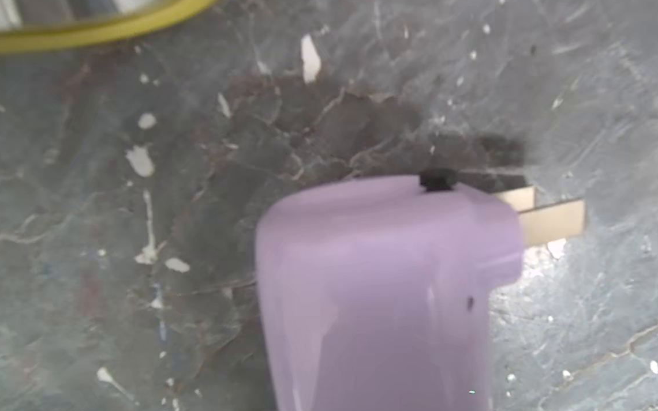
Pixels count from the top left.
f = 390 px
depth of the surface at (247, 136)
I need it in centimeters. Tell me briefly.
The surface at (247, 136) appears at a camera distance of 7.5 centimeters.

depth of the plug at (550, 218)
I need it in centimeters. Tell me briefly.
The plug at (550, 218) appears at a camera distance of 7.4 centimeters.

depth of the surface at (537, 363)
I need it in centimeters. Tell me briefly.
The surface at (537, 363) appears at a camera distance of 8.4 centimeters.

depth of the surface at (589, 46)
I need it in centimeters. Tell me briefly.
The surface at (589, 46) appears at a camera distance of 6.4 centimeters.

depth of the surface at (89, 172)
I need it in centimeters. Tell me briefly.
The surface at (89, 172) appears at a camera distance of 7.9 centimeters.

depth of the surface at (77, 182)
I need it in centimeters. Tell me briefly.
The surface at (77, 182) appears at a camera distance of 8.0 centimeters.

